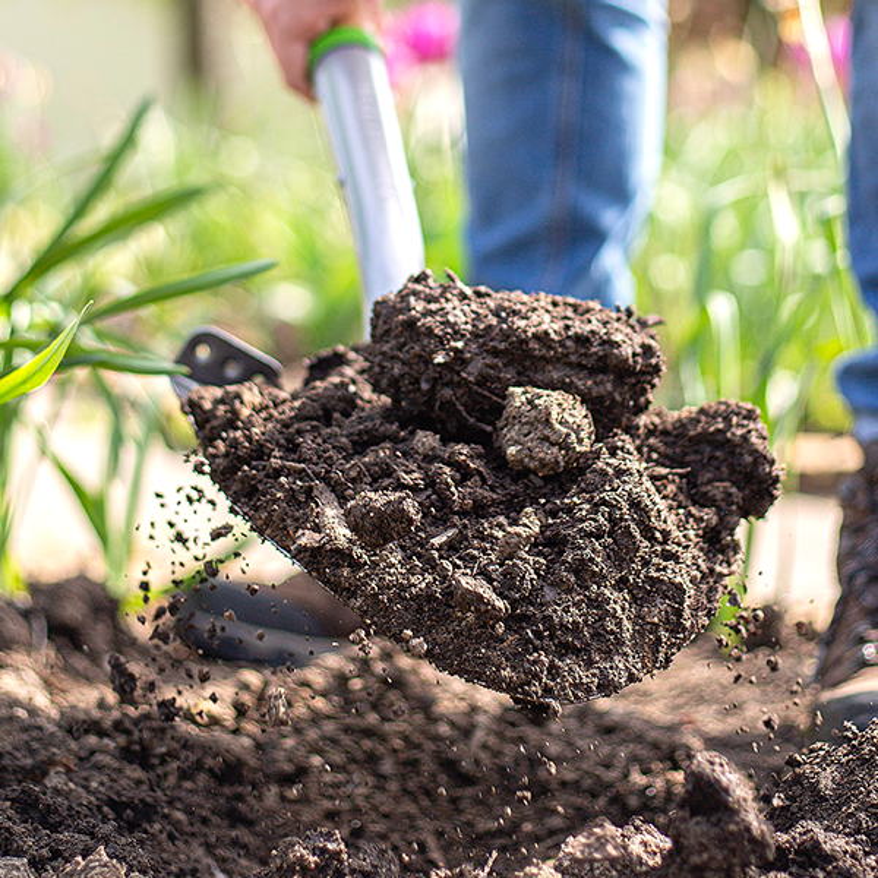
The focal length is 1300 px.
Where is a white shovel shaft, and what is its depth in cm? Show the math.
Position in the image: (372, 166)
Edge pixels: (346, 46), (395, 289)
Span in pixels = √((395 − 346)² + (289 − 46)²) = 248 px
True span ≈ 12.9 cm
Depth = focal length × true span ÷ span in pixels = 1300 × 12.9 ÷ 248 = 67.6 cm
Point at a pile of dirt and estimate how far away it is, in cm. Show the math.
Position in the image: (499, 488)
Edge pixels: (188, 404), (736, 545)
Span in pixels = √((736 − 188)² + (545 − 404)²) = 566 px
True span ≈ 25.0 cm
Depth = focal length × true span ÷ span in pixels = 1300 × 25.0 ÷ 566 = 57.4 cm
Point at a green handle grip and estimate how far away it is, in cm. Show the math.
Position in the image: (338, 43)
Edge pixels: (308, 54), (370, 34)
Span in pixels = √((370 − 308)² + (54 − 34)²) = 65 px
True span ≈ 3.5 cm
Depth = focal length × true span ÷ span in pixels = 1300 × 3.5 ÷ 65 = 70.0 cm
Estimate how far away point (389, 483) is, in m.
0.563
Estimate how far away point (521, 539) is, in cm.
54.9
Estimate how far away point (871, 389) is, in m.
0.736
